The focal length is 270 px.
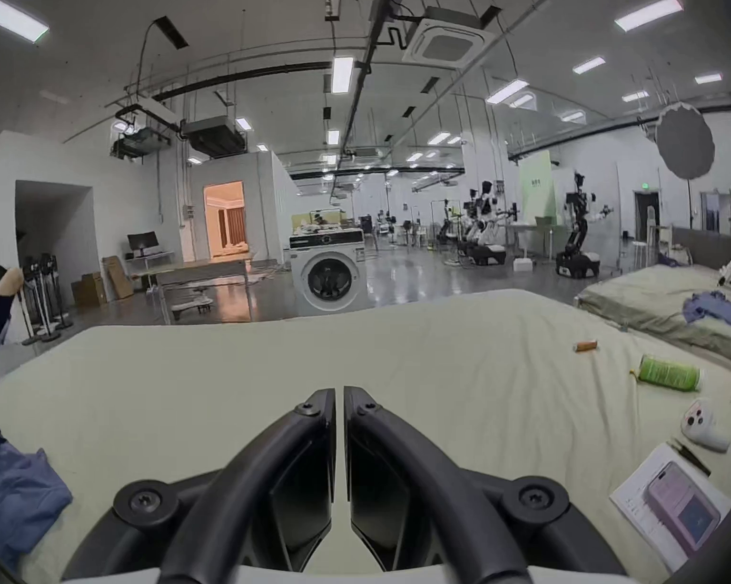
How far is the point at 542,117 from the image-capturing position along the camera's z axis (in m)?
7.255

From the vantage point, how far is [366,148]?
7.998m

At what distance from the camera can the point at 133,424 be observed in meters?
0.352

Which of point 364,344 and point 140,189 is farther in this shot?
point 140,189

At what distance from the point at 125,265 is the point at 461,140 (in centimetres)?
911.9

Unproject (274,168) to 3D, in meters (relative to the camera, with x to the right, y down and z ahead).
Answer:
(-2.382, -3.267, 6.362)

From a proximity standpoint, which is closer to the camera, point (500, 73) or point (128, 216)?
point (128, 216)

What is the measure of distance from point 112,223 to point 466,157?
8908mm

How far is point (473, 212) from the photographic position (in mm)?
5699

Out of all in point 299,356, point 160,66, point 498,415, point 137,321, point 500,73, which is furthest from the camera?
point 500,73

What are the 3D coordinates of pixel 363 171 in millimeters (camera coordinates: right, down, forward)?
(-12, -3748, 7909)

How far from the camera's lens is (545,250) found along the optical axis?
5.010 m

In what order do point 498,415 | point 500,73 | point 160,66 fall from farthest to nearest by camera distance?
point 500,73, point 160,66, point 498,415

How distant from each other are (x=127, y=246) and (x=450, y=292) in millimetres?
6417

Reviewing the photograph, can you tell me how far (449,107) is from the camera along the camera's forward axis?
23.023ft

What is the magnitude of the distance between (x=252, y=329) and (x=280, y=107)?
9.385 meters

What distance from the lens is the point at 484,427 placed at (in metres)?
0.377

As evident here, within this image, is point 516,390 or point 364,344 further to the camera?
point 364,344

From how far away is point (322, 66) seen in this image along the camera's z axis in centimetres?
346.0

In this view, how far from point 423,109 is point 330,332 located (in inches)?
394.26

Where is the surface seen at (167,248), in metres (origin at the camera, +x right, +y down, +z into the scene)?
(-4.884, -1.026, 5.425)

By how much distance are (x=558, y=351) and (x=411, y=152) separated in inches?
360.89

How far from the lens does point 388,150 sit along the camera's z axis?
820.2 cm
